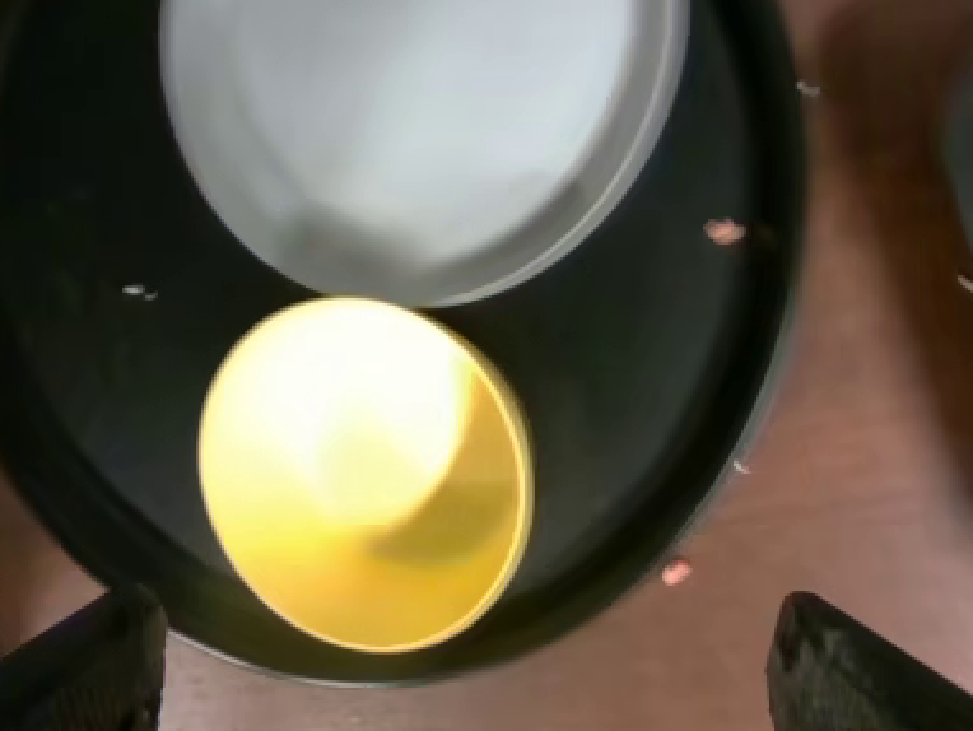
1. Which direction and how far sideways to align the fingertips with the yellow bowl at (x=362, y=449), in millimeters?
38 left
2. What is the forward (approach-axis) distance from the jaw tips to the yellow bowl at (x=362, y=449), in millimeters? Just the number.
193
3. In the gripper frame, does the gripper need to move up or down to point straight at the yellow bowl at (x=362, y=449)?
down
